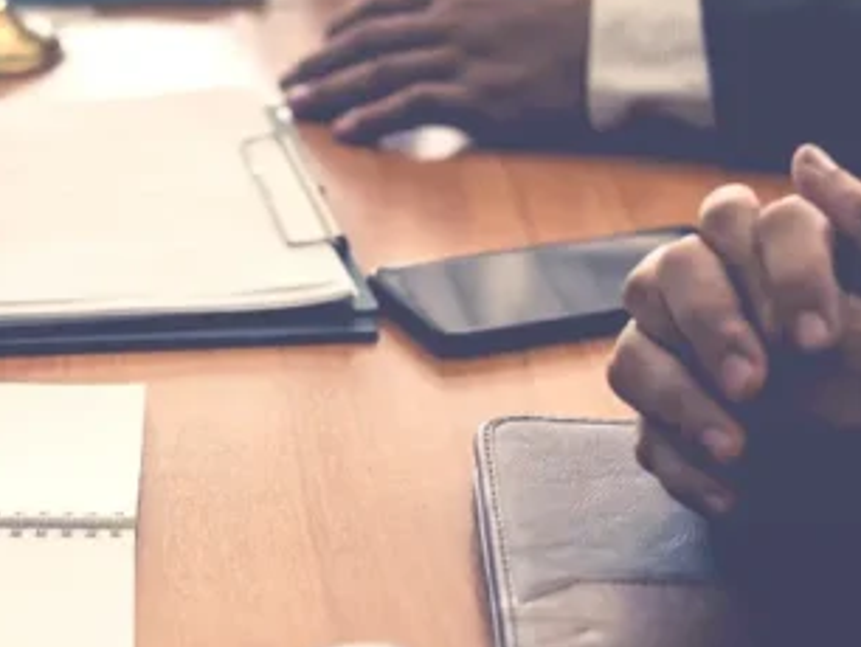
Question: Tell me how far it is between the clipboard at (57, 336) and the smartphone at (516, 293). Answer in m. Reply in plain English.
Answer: roughly 0.176 m

